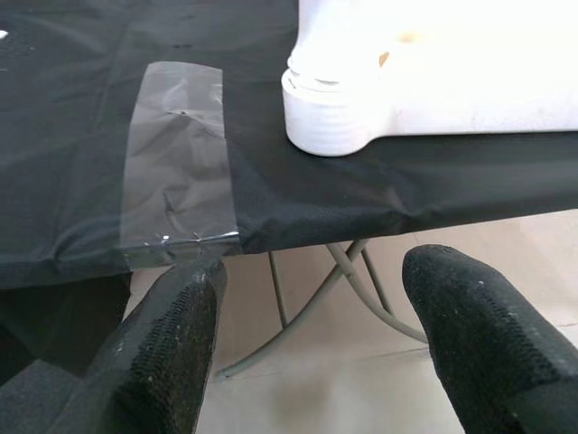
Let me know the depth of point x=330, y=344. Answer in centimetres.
83.7 cm
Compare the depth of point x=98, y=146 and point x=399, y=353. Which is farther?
point x=399, y=353
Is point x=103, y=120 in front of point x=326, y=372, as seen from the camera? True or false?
true
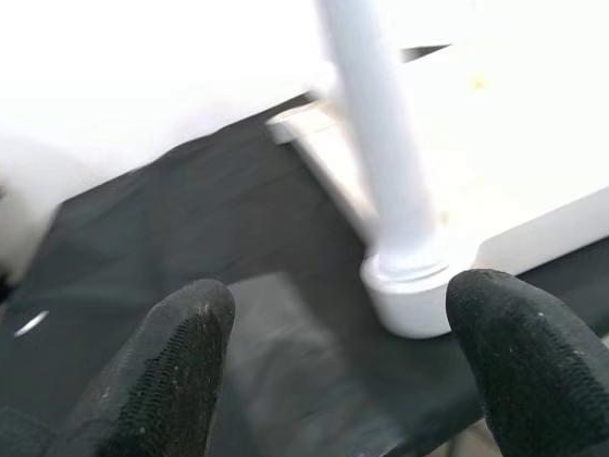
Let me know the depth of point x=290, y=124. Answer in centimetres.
59.2 cm
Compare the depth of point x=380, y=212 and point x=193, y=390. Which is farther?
point x=380, y=212
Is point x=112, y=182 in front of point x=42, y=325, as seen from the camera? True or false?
false
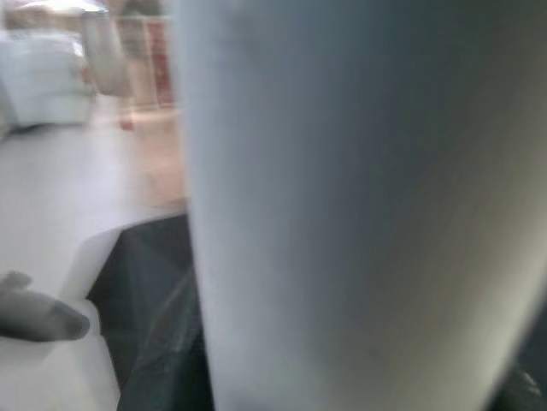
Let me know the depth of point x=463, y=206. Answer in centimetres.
4.6 cm
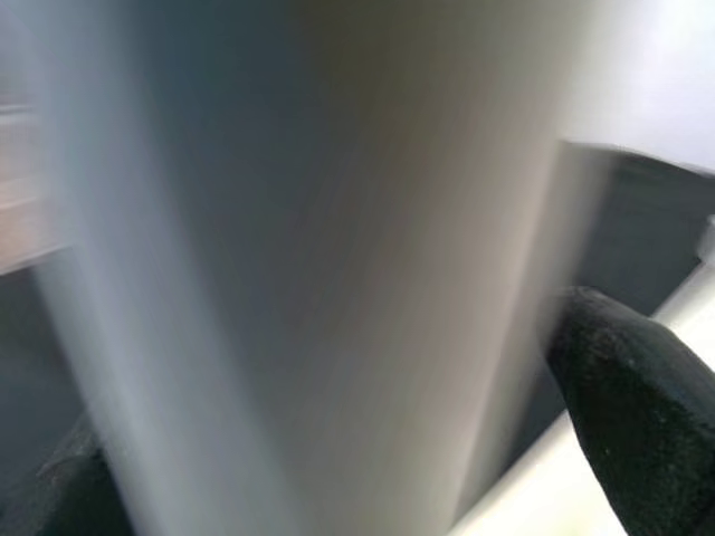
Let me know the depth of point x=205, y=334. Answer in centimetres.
7.9 cm
